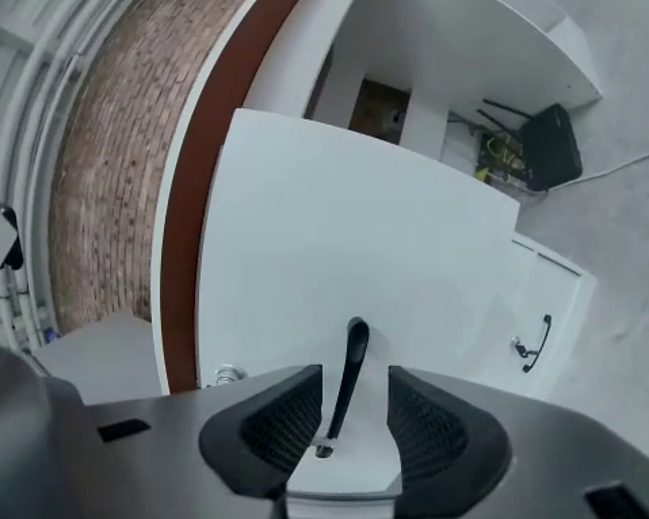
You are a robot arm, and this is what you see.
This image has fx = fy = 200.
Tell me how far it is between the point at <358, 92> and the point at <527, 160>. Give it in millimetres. 574
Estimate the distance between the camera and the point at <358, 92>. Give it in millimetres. 561
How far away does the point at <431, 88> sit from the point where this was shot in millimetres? 484
